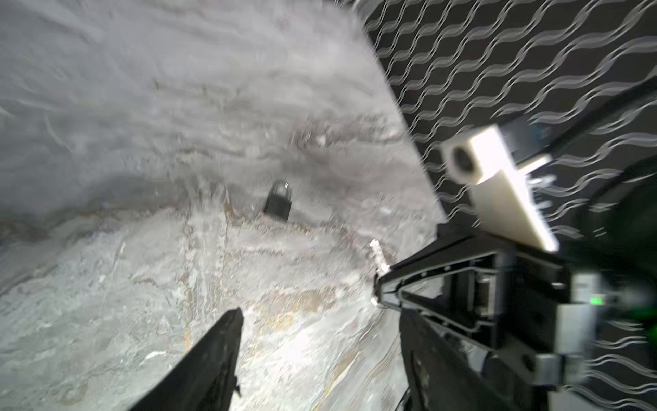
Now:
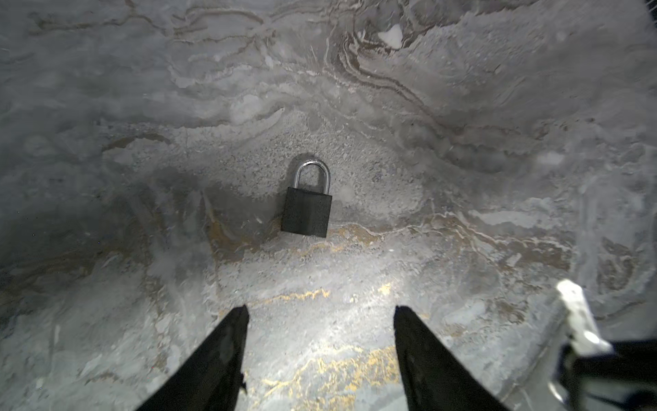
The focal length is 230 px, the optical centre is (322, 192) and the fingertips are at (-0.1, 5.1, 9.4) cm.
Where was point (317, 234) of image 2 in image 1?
[283, 219]
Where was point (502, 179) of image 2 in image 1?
[366, 215]
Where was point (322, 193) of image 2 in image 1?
[286, 200]
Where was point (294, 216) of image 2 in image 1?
[273, 207]
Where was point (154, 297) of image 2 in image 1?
[188, 237]
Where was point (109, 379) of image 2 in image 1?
[149, 283]
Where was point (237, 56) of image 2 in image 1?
[252, 128]
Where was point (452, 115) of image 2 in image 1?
[345, 180]
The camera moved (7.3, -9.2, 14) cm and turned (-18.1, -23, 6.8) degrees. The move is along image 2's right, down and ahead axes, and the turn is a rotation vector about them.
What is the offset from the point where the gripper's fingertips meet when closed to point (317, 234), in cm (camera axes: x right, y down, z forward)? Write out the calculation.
In image 1: (283, 219)
Lens distortion: small
Without the rotation = (283, 219) rotated by (18.1, 23, -6.8) degrees = (376, 143)
Disparity in y = 143 - 234 = -91 px
Pixels from centre = 143 - 192 = -49 px
Depth = (focal length * move down - pixels from centre * move ahead) / disparity = (230 * (-9.2) - (-49) * 14) / (-91) = (-2116 - (-686)) / (-91) = -1430 / (-91) = 15.7 cm
Right of the camera ≈ -0.4 cm
Down from the camera ≈ 2.7 cm
From the fingertips = (right, down, depth) - fingertips = (-0.4, 2.7, 15.7) - (-0.1, 5.1, 9.4) = (-0.3, -2.4, 6.3) cm
Between the fingers? no
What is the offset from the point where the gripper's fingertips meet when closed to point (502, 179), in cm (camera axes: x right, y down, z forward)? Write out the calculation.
In image 1: (366, 215)
Lens distortion: small, but non-square pixels can throw off triangulation
Depth by eye ≈ 20.0 cm
Right of the camera = (x - centre x) * depth / focal length = (502 - 322) * 20.0 / 230 = 15.7 cm
Down from the camera = (y - centre y) * depth / focal length = (179 - 192) * 20.0 / 230 = -1.1 cm
From the fingertips = (right, down, depth) - fingertips = (15.7, -1.1, 20.0) - (-0.1, 5.1, 9.4) = (15.8, -6.2, 10.6) cm
Between the fingers? no
